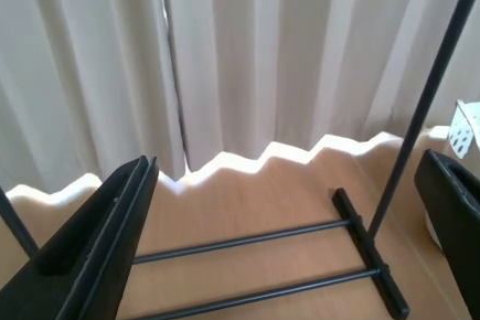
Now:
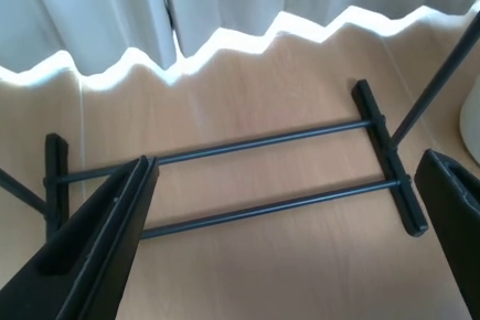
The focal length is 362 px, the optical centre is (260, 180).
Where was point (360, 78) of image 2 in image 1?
[338, 187]
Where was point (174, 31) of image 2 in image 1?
[185, 152]
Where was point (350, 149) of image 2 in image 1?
[334, 245]
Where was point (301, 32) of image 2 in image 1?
[289, 156]
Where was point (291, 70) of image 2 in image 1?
[280, 182]
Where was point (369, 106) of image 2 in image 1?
[347, 208]
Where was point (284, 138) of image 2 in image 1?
[275, 236]
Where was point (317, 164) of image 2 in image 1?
[305, 258]
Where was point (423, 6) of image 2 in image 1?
[382, 132]
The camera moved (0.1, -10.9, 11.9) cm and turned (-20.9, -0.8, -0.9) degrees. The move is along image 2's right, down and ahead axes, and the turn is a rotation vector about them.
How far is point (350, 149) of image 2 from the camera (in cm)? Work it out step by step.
Same point in image 1: (334, 245)
Lens distortion: small
Corrected for the turn = (334, 245) rotated by (20.9, 0.8, 0.9) degrees = (339, 113)
Shift in y = 113 - 149 = -36 px
Pixels from centre = 113 - 180 = -67 px
Depth = (focal length · move down - pixels from centre · move ahead) / shift = (362 · (-10.9) - (-67) · 11.9) / (-36) = (-3945.8 - (-797.3)) / (-36) = -3148.5 / (-36) = 87.5 cm
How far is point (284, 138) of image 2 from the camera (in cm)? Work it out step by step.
Same point in image 1: (275, 236)
Lens distortion: small
Corrected for the turn = (275, 236) rotated by (20.9, 0.8, 0.9) degrees = (280, 103)
Shift in y = 103 - 138 = -35 px
Pixels from centre = 103 - 180 = -77 px
Depth = (focal length · move down - pixels from centre · move ahead) / shift = (362 · (-10.9) - (-77) · 11.9) / (-35) = (-3945.8 - (-916.3)) / (-35) = -3029.5 / (-35) = 86.6 cm
